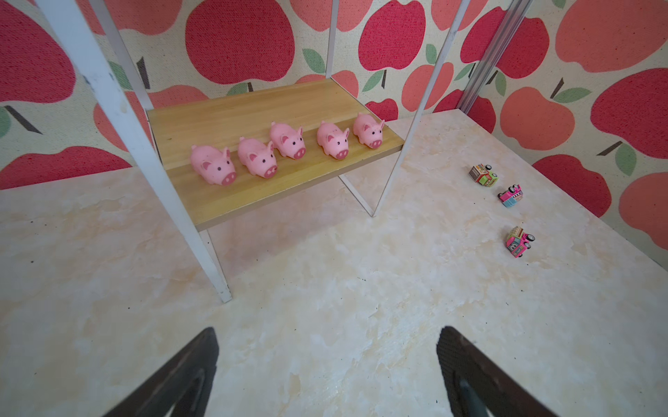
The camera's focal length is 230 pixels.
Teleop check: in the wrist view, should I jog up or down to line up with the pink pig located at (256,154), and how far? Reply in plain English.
Shift 0.023 m up to line up.

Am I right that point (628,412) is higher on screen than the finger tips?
No.

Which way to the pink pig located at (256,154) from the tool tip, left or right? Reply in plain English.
That's left.

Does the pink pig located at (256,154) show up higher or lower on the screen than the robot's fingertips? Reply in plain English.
The pink pig located at (256,154) is higher in the frame.

